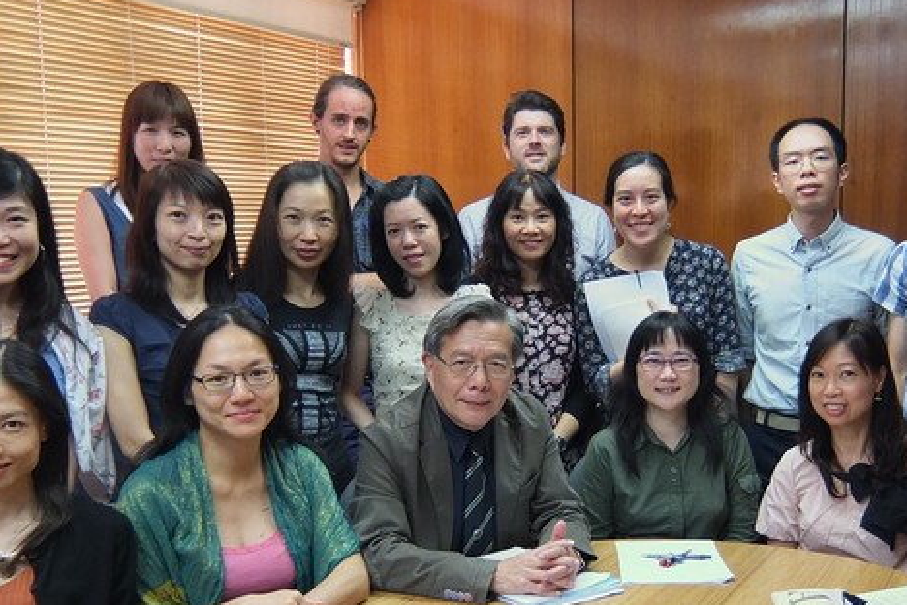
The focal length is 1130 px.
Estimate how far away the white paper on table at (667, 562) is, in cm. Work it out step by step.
Edge pixels: (616, 562), (725, 562)
Physical size ≈ 23.8 cm
Size in pixels = 725 - 616 = 109 px
Distance from the camera = focal length × physical size / size in pixels = 1130 × 23.8 / 109 = 246.7 cm
